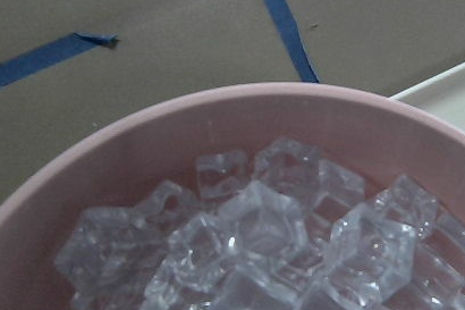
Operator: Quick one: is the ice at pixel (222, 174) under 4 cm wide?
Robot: Yes.
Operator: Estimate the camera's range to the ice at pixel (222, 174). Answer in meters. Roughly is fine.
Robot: 0.19 m.
